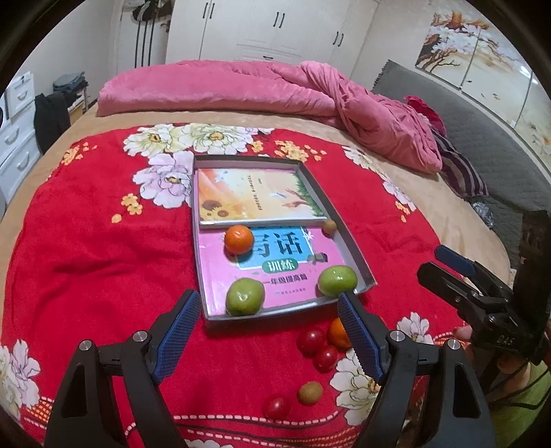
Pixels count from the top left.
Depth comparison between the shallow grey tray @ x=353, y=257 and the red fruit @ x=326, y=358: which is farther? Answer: shallow grey tray
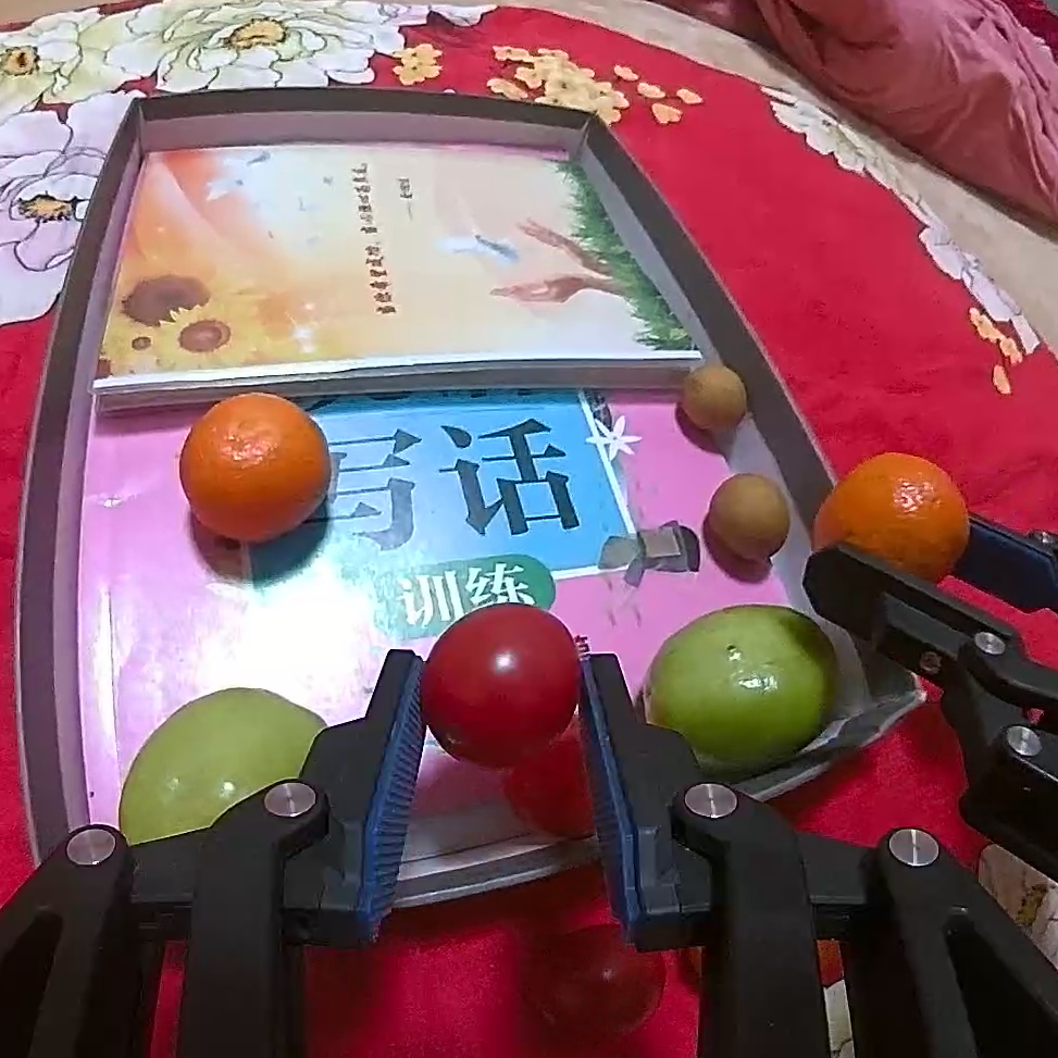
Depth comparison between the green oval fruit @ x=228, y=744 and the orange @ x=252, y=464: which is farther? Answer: orange
